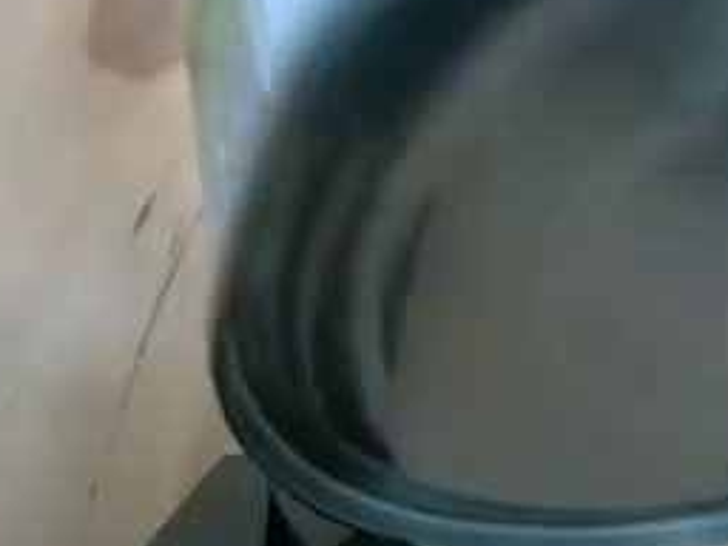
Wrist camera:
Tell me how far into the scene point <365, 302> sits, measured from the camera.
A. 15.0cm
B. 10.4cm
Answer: B.
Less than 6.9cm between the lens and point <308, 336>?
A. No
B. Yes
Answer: A.
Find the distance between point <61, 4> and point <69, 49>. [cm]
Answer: 0.8cm
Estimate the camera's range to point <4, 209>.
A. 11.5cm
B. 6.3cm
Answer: A.
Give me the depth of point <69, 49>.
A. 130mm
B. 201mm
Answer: A.
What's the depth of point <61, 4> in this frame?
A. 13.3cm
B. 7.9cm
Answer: A.
